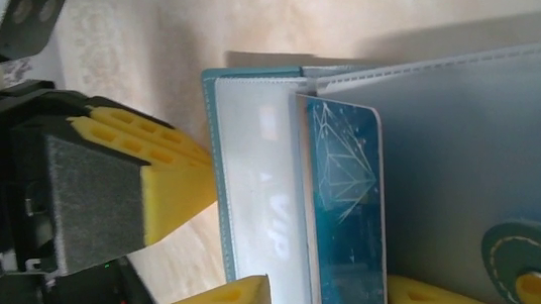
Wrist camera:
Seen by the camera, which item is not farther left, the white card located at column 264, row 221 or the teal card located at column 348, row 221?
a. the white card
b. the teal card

b

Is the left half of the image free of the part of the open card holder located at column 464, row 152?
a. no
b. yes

b

